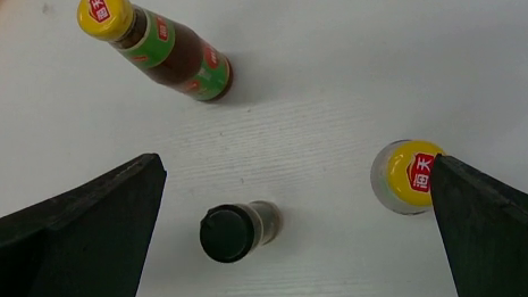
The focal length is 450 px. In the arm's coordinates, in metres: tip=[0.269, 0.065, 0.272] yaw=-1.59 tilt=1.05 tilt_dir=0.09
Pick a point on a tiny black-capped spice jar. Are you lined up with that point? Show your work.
Tiny black-capped spice jar: at (233, 230)
Going straight down, the gripper lands at: (351, 177)
Offset right in the picture: about -0.076 m
Offset up in the picture: about -0.039 m
Picture right, in the arm's axes = (cos(yaw), sin(yaw)) = (cos(-1.59), sin(-1.59)) = (-0.019, -1.000)
Picture up, in the arm's axes = (-sin(yaw), cos(yaw)) = (1.000, -0.019)
Move = offset right * picture right + offset up * picture up = -0.076 * (-0.019, -1.000) + (-0.039) * (1.000, -0.019) = (-0.038, 0.077) m
Goal = tip + move = (0.269, 0.065) + (-0.038, 0.077) = (0.231, 0.142) m
Length of the move = sqrt((-0.038)^2 + 0.077^2) = 0.086 m
Lined up (within 0.02 m)? 0.086 >= 0.02, so no
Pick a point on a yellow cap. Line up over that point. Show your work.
Yellow cap: at (105, 8)
Going straight down, the gripper lands at: (351, 177)
Offset right in the picture: about -0.134 m
Offset up in the picture: about 0.097 m
Picture right, in the arm's axes = (cos(yaw), sin(yaw)) = (cos(-1.59), sin(-1.59)) = (-0.019, -1.000)
Picture up, in the arm's axes = (-sin(yaw), cos(yaw)) = (1.000, -0.019)
Move = offset right * picture right + offset up * picture up = -0.134 * (-0.019, -1.000) + 0.097 * (1.000, -0.019) = (0.100, 0.132) m
Goal = tip + move = (0.269, 0.065) + (0.100, 0.132) = (0.369, 0.197) m
Length of the move = sqrt(0.100^2 + 0.132^2) = 0.166 m
Lined up before the move (within 0.02 m)? 0.166 >= 0.02, so no
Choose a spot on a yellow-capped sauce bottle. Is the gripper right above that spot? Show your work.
Yellow-capped sauce bottle: at (167, 50)
Going straight down, the gripper lands at: (351, 177)
Offset right in the picture: about -0.121 m
Offset up in the picture: about 0.088 m
Picture right, in the arm's axes = (cos(yaw), sin(yaw)) = (cos(-1.59), sin(-1.59)) = (-0.019, -1.000)
Picture up, in the arm's axes = (-sin(yaw), cos(yaw)) = (1.000, -0.019)
Move = offset right * picture right + offset up * picture up = -0.121 * (-0.019, -1.000) + 0.088 * (1.000, -0.019) = (0.090, 0.119) m
Goal = tip + move = (0.269, 0.065) + (0.090, 0.119) = (0.359, 0.184) m
Length of the move = sqrt(0.090^2 + 0.119^2) = 0.149 m
Lined up (within 0.02 m)? 0.149 >= 0.02, so no
